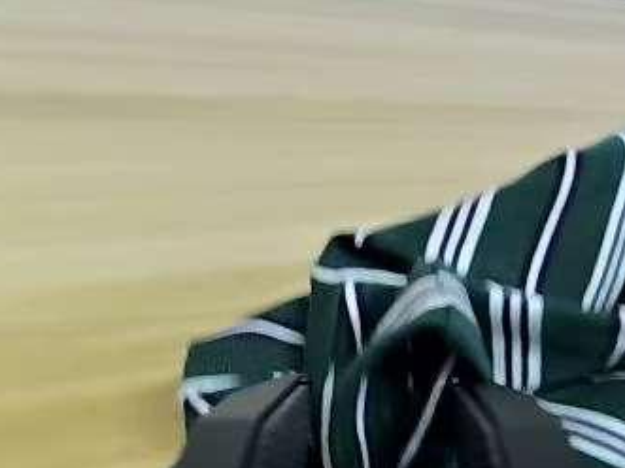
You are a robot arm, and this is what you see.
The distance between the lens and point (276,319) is 13.1 centimeters.
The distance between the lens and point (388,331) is 10.0 centimeters.
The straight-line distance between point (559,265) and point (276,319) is 6.6 centimeters.
